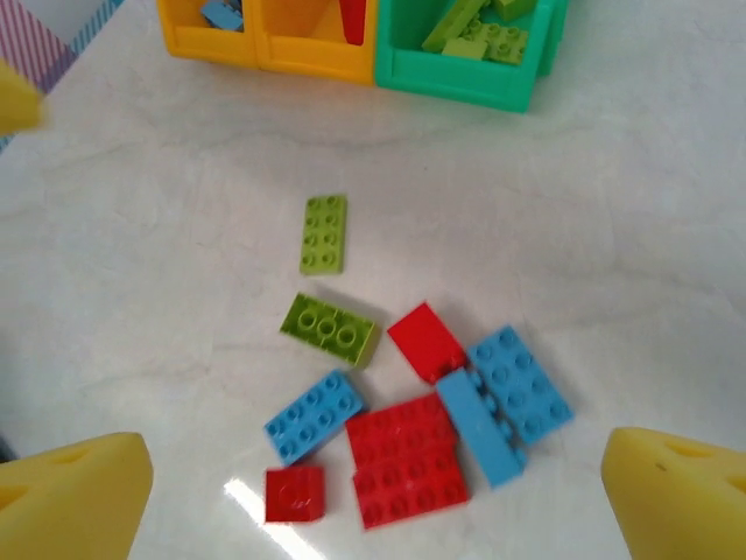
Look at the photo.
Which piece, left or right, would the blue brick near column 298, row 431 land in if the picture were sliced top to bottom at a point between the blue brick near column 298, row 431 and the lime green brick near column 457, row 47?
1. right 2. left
2.
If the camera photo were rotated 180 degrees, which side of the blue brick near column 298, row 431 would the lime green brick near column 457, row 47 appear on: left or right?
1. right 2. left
2.
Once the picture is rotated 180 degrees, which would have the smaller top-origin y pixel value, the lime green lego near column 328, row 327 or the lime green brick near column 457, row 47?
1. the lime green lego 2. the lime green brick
1.
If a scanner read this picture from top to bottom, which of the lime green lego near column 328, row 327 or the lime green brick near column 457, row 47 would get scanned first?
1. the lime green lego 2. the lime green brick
2.
